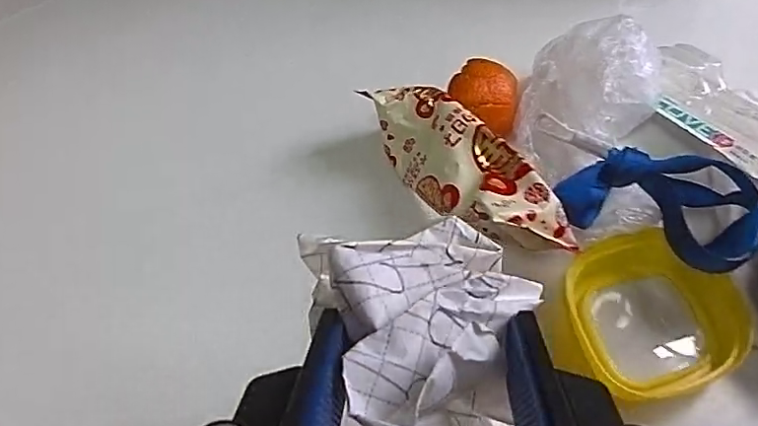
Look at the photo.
(1) At which pixel can you see a blue strap, and how far away, in centimetres?
Solution: [685, 203], 23 centimetres
(2) Point to a white counter, then give the depth in centimetres.
Solution: [84, 203], 26 centimetres
(3) Find a crumpled checked paper. Give the pixel, then the depth in centimetres.
Solution: [429, 343], 11 centimetres
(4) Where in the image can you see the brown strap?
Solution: I can't answer that: there isn't a brown strap in the photo.
